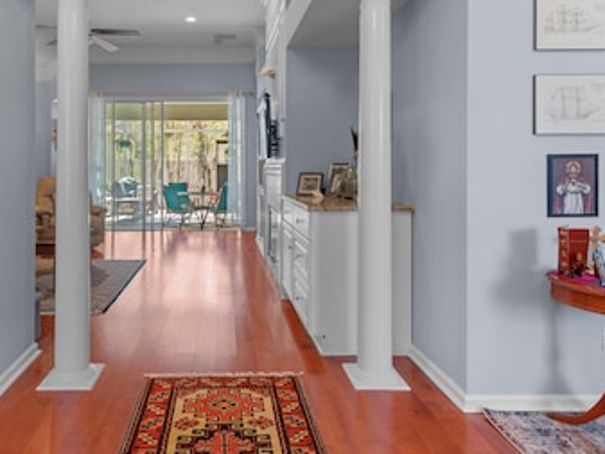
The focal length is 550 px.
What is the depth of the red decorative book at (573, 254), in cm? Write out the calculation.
Opposite edges: (574, 227), (573, 276)
Actual size ~ 21.7 cm
Apparent size = sqrt((574 - 573)**2 + (276 - 227)**2) = 49 px
Depth = focal length * actual size / apparent size = 550 * 21.7 / 49 = 243.6 cm
